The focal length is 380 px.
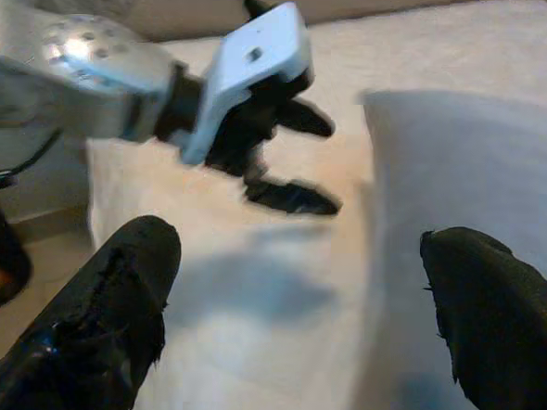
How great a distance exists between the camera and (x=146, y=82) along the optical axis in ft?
0.683

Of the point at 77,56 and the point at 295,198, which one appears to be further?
the point at 295,198

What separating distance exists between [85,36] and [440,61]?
610 millimetres

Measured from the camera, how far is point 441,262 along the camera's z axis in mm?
93

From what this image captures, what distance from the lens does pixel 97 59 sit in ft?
0.640

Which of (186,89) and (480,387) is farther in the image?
(186,89)

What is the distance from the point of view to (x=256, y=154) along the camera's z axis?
10.20 inches

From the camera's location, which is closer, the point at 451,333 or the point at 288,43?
the point at 451,333

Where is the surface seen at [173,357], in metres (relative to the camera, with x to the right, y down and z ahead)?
(-0.078, 0.120, 0.293)

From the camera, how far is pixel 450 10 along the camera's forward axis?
82.7cm

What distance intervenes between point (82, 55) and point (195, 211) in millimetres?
212

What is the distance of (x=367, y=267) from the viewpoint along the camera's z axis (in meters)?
0.329

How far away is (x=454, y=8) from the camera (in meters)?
0.831

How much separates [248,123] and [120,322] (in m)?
0.175

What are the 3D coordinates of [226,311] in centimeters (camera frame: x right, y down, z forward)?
(-3.8, 8.7, 30.8)

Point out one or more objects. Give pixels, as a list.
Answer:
- pillow (466,181)

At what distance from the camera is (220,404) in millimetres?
264

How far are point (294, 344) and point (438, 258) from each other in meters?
0.213
